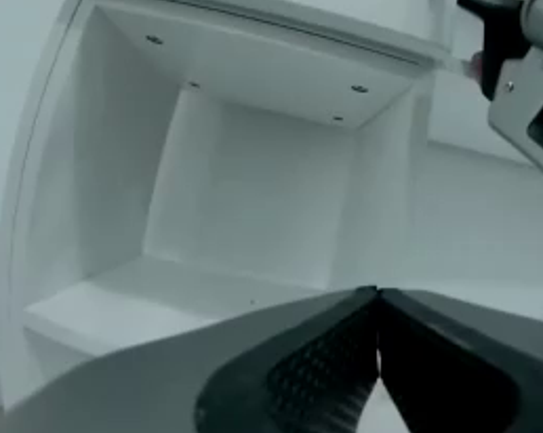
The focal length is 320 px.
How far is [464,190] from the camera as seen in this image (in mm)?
442

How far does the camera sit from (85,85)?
243 millimetres

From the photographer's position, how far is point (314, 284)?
0.459 metres

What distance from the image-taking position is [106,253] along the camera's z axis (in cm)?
36.0

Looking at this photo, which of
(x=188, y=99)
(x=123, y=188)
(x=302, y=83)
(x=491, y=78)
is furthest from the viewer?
(x=188, y=99)

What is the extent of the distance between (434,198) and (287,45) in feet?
1.162

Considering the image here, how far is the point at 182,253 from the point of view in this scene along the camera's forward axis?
1.534ft

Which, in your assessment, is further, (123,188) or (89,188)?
(123,188)

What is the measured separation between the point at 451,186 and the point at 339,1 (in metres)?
0.372

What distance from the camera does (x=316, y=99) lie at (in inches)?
12.75

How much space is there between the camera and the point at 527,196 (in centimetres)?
43.4

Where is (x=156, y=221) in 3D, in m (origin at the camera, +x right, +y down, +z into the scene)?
(-0.158, 0.011, 0.463)

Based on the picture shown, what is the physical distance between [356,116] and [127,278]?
1.031 ft

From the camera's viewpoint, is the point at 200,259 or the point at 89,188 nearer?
the point at 89,188

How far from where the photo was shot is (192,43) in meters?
0.247

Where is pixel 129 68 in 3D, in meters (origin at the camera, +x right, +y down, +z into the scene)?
(-0.146, -0.134, 0.293)

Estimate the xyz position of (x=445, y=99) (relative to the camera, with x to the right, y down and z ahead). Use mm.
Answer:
(271, -180, 427)

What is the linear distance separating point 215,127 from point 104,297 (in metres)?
0.253

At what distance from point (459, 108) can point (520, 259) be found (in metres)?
0.292

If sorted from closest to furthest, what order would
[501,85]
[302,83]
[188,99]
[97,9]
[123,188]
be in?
1. [501,85]
2. [97,9]
3. [302,83]
4. [123,188]
5. [188,99]

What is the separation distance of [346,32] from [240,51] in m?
0.093

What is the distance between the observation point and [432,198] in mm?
447

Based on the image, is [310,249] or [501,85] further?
[310,249]
